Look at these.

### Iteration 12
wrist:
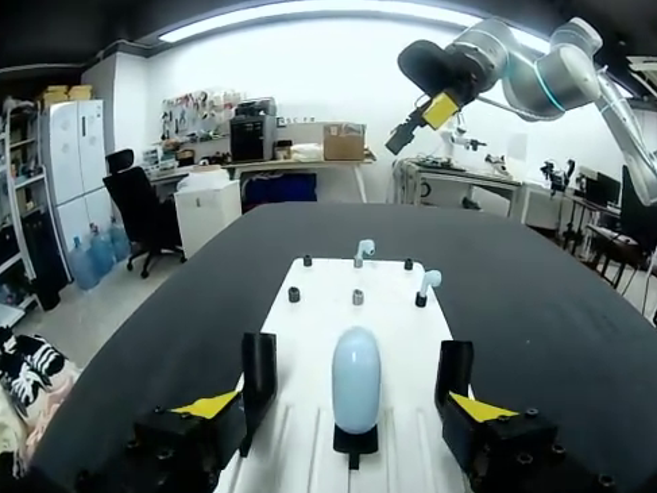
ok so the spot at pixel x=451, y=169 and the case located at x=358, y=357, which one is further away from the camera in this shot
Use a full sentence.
In terms of distance to the camera, between the spot at pixel x=451, y=169 and the case located at x=358, y=357 the larger belongs to the spot at pixel x=451, y=169.
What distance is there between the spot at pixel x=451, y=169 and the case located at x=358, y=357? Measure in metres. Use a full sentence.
A straight line from the spot at pixel x=451, y=169 to the case located at x=358, y=357 would be 2.371 m long.
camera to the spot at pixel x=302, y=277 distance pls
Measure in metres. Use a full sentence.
Looking through the camera, the spot at pixel x=302, y=277 is about 0.313 m away.
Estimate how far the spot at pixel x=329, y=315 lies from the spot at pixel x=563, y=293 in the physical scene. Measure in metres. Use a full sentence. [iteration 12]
In the real scene, the spot at pixel x=563, y=293 and the spot at pixel x=329, y=315 are separated by 0.321 m, point to point.
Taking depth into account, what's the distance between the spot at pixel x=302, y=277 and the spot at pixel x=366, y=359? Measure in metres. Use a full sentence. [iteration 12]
The spot at pixel x=366, y=359 lies at a distance from the spot at pixel x=302, y=277 of about 0.202 m.

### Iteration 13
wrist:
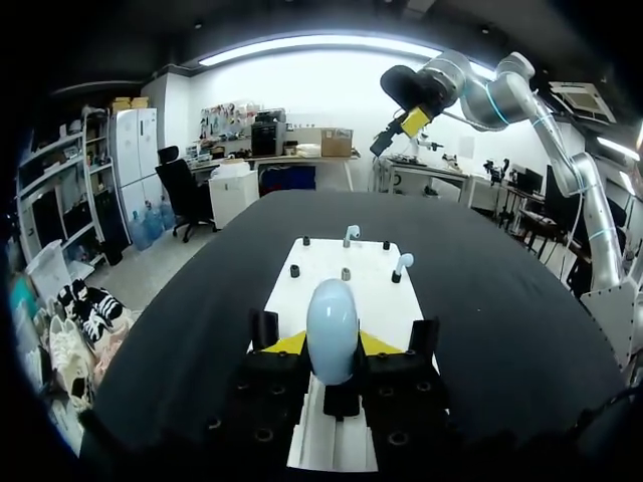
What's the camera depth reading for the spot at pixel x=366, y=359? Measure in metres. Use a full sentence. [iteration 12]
The range from the camera to the spot at pixel x=366, y=359 is 0.116 m.
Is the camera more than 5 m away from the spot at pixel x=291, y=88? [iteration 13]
no

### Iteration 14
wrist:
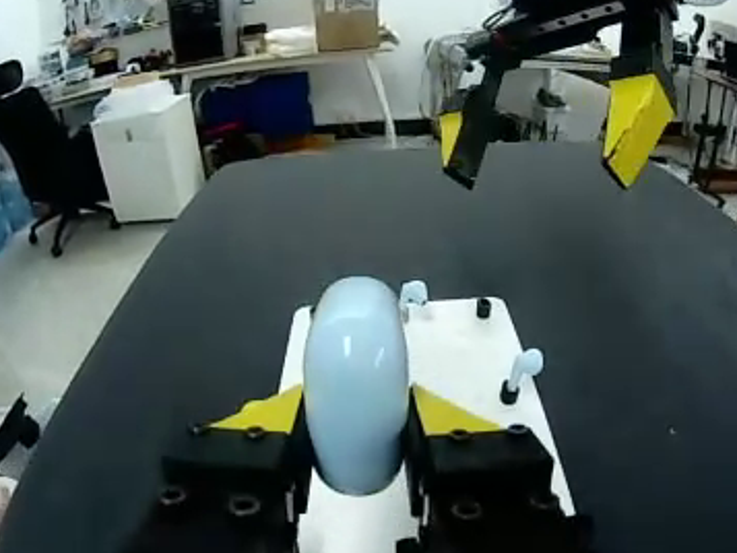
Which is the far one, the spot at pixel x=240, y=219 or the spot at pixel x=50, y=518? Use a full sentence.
Between the spot at pixel x=240, y=219 and the spot at pixel x=50, y=518, the greater distance from the camera belongs to the spot at pixel x=240, y=219.
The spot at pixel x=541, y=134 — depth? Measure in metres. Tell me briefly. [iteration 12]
The spot at pixel x=541, y=134 sits 2.494 m from the camera.

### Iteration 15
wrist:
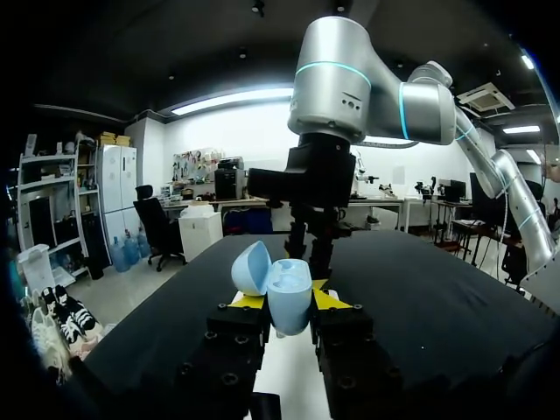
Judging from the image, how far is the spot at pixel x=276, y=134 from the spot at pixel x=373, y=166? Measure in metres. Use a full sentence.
The spot at pixel x=373, y=166 lies at a distance from the spot at pixel x=276, y=134 of about 1.734 m.
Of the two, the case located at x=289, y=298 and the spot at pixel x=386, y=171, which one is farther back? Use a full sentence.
Out of the case located at x=289, y=298 and the spot at pixel x=386, y=171, the one further from the camera is the spot at pixel x=386, y=171.
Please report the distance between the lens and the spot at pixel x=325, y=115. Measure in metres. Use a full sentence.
Relative to the camera, the spot at pixel x=325, y=115 sits at a depth of 0.159 m.

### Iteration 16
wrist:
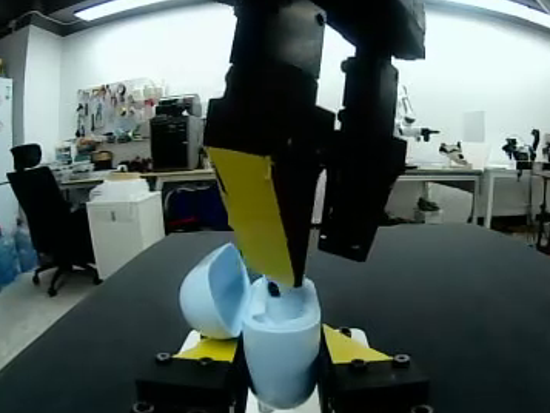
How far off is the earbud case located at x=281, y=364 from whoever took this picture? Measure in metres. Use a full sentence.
The earbud case located at x=281, y=364 has a depth from the camera of 0.092 m.
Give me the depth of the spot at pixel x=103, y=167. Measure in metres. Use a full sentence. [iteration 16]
Looking through the camera, the spot at pixel x=103, y=167 is about 3.033 m away.

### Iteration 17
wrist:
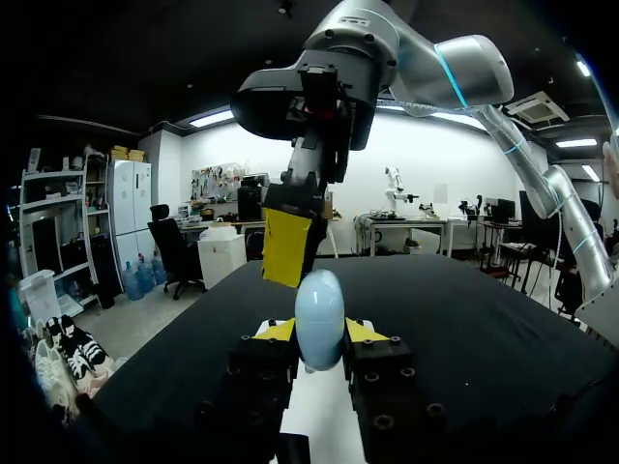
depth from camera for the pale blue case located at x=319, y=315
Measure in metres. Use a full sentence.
The photo places the pale blue case located at x=319, y=315 at a depth of 0.087 m.
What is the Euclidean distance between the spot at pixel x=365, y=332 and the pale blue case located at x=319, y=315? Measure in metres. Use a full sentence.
The pale blue case located at x=319, y=315 lies at a distance from the spot at pixel x=365, y=332 of about 0.025 m.
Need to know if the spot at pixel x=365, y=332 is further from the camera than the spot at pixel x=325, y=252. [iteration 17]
no
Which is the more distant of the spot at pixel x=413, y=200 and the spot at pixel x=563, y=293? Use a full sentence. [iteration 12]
Depth comparison of the spot at pixel x=413, y=200 and the spot at pixel x=563, y=293: the farther is the spot at pixel x=413, y=200.
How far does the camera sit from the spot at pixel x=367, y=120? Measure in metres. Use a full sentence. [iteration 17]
Measured from the camera, the spot at pixel x=367, y=120 is 0.114 m away.
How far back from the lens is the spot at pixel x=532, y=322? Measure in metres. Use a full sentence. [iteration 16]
The distance from the camera to the spot at pixel x=532, y=322 is 0.242 m.
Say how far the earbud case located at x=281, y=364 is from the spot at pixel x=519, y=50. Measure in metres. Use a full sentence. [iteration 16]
The segment joining the earbud case located at x=281, y=364 and the spot at pixel x=519, y=50 has a length of 4.135 m.
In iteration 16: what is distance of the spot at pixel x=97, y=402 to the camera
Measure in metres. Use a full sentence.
The range from the camera to the spot at pixel x=97, y=402 is 0.185 m.
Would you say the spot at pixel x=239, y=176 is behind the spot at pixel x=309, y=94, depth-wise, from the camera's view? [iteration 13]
no
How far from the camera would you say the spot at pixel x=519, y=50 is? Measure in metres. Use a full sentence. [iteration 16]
The spot at pixel x=519, y=50 lies at roughly 2.582 m from the camera.
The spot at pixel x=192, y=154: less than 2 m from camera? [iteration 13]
no
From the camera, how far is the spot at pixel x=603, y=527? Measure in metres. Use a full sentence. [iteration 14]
The z-distance from the camera to the spot at pixel x=603, y=527 is 0.175 m.
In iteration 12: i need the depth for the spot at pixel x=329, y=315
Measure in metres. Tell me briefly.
The depth of the spot at pixel x=329, y=315 is 0.245 m.
